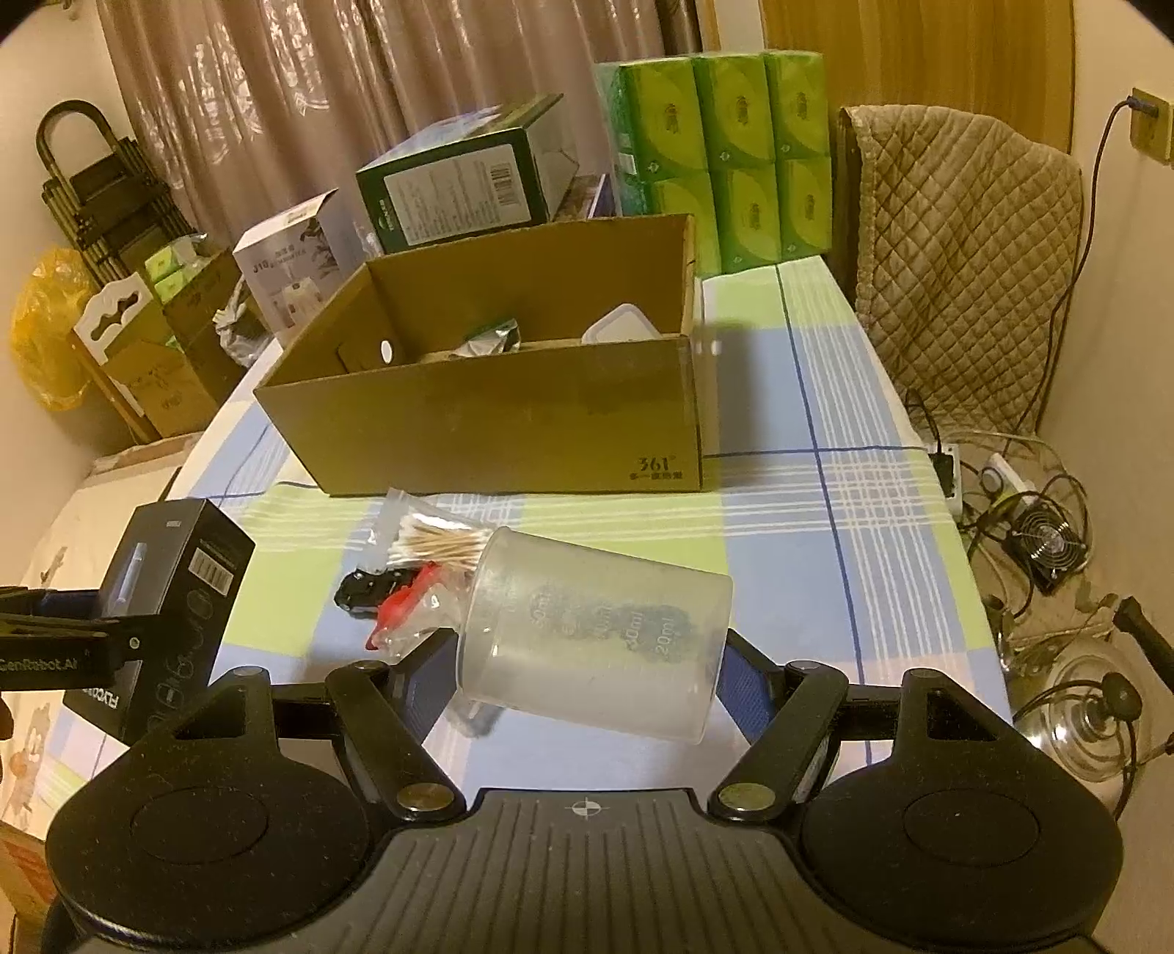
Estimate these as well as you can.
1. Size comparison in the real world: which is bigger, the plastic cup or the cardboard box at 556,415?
cardboard box
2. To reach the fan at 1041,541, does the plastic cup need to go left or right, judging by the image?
right
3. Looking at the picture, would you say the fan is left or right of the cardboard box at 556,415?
right
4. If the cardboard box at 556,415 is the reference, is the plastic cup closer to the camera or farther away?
closer
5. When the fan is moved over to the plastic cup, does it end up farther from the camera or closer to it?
closer
